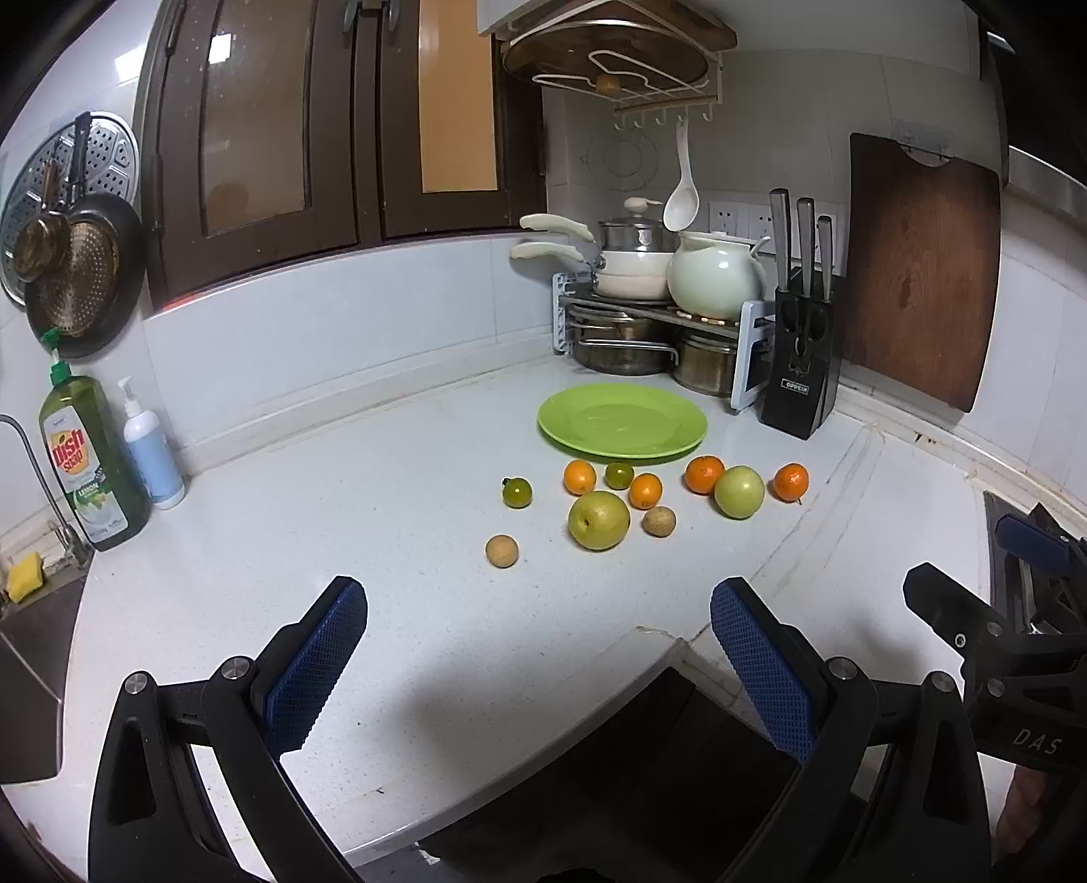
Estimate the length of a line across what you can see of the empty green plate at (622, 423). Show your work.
Actual span ≈ 21.9 cm
Edges: (538, 418), (706, 423)
Span in pixels = sqrt((706 - 538)^2 + (423 - 418)^2) = 168 px
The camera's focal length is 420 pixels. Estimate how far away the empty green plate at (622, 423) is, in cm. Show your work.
Depth = focal length * actual span / span in pixels = 420 * 21.9 / 168 = 54.8 cm
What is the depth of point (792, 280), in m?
0.427
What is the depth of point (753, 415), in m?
0.571
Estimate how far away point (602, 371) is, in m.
0.731
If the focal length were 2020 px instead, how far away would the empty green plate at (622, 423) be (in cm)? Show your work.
Depth = focal length * actual span / span in pixels = 2020 * 21.9 / 168 = 263.3 cm
